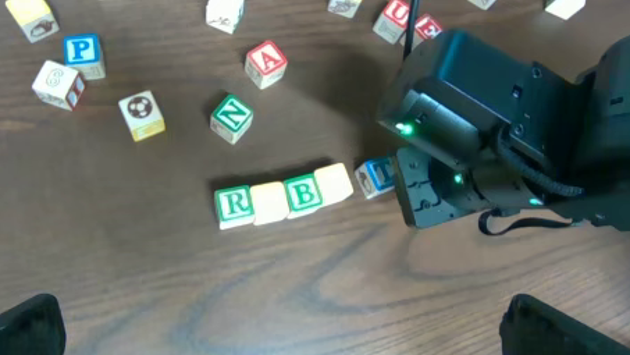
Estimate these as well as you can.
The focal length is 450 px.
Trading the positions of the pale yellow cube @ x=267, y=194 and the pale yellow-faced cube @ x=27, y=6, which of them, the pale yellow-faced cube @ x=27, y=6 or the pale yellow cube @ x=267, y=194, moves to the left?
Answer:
the pale yellow cube
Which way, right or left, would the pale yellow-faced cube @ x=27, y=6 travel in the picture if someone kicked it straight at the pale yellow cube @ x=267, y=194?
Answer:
right
